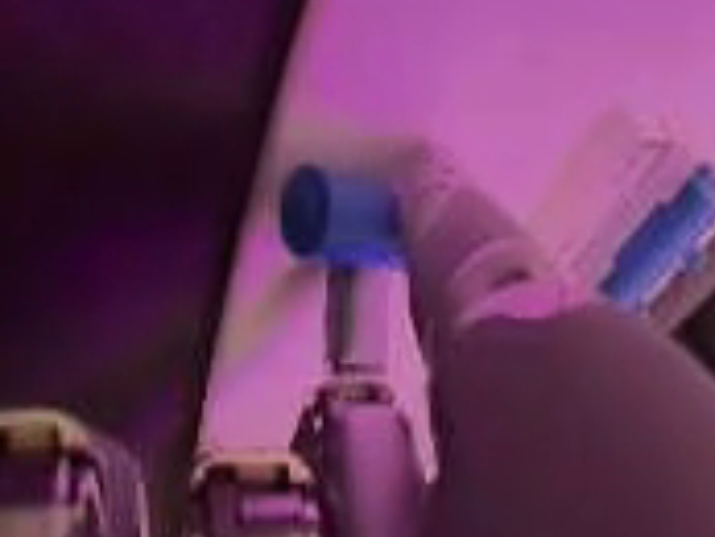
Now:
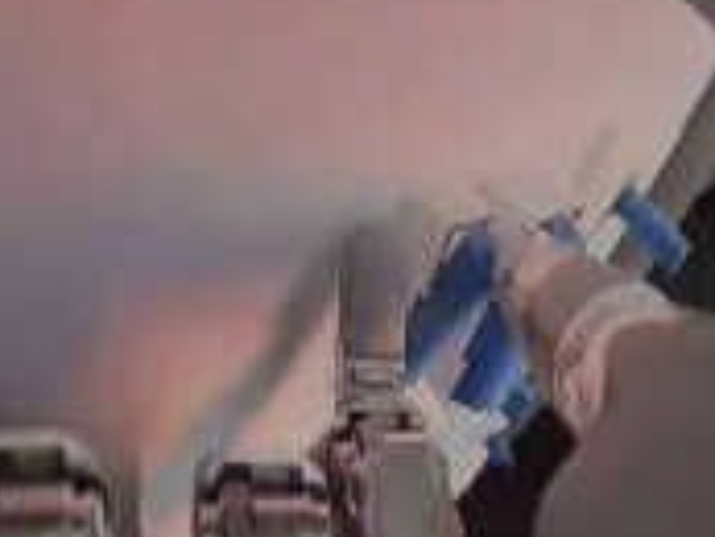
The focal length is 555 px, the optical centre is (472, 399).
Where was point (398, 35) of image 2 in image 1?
out of view
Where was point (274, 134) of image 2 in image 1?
[569, 18]
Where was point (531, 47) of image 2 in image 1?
out of view
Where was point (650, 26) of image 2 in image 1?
out of view
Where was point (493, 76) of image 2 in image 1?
[696, 35]
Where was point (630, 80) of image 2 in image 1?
out of view
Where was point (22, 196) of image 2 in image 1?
out of view
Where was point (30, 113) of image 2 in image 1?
out of view
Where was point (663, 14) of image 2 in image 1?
out of view
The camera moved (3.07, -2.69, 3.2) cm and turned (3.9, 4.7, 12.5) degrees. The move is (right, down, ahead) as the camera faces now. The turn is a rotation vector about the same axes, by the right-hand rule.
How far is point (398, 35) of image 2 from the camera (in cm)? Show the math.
In image 1: out of view, so can't triangulate
Estimated depth: about 9.2 cm
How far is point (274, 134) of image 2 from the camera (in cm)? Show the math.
In image 1: (569, 18)
Lens distortion: too large to triangulate
Estimated depth: about 8.5 cm
